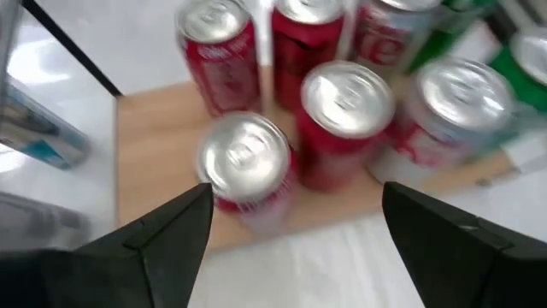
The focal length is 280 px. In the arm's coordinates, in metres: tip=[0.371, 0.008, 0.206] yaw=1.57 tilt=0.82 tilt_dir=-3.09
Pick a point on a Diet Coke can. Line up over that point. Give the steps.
Diet Coke can: at (344, 116)
Where the gripper would land: (295, 257)
Gap right in the picture: about 0.031 m
Gap up in the picture: about 0.065 m
Picture right, in the arm's axes = (cos(yaw), sin(yaw)) = (cos(1.57), sin(1.57)) = (0.001, 1.000)
Picture up, in the arm's axes = (-sin(yaw), cos(yaw)) = (-1.000, 0.001)
Move = gap right * picture right + gap up * picture up = 0.031 * (0.001, 1.000) + 0.065 * (-1.000, 0.001) = (-0.065, 0.031) m
Target = tip + move = (0.371, 0.008) + (-0.065, 0.031) = (0.306, 0.039) m
Length of the move = sqrt((-0.065)^2 + 0.031^2) = 0.072 m
Already lined up (within 0.02 m)? 0.072 >= 0.02, so no
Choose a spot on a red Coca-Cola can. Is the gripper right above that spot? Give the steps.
Red Coca-Cola can: at (215, 26)
Where the gripper would land: (295, 257)
Gap right in the picture: about -0.055 m
Gap up in the picture: about 0.143 m
Picture right, in the arm's axes = (cos(yaw), sin(yaw)) = (cos(1.57), sin(1.57)) = (0.001, 1.000)
Picture up, in the arm's axes = (-sin(yaw), cos(yaw)) = (-1.000, 0.001)
Move = gap right * picture right + gap up * picture up = -0.055 * (0.001, 1.000) + 0.143 * (-1.000, 0.001) = (-0.143, -0.055) m
Target = tip + move = (0.371, 0.008) + (-0.143, -0.055) = (0.228, -0.047) m
Length of the move = sqrt((-0.143)^2 + (-0.055)^2) = 0.153 m
Lined up (within 0.02 m)? 0.153 >= 0.02, so no
